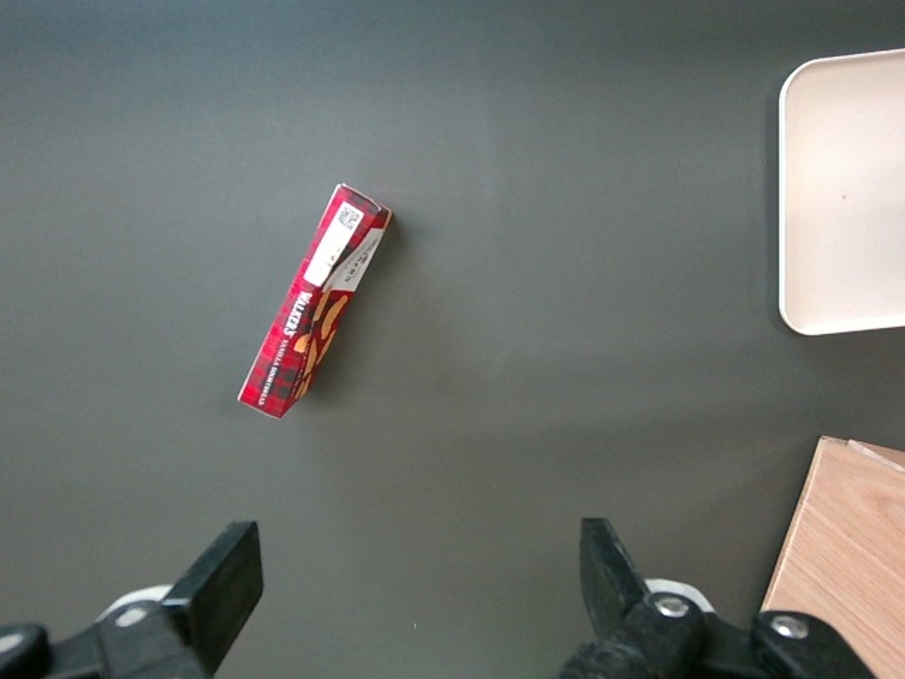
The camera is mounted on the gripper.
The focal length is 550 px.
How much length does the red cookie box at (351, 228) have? The actual length of the red cookie box at (351, 228) is close to 0.213 m.
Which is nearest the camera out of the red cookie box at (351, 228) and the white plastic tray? Between the red cookie box at (351, 228) and the white plastic tray, the one that comes first in depth is the red cookie box.
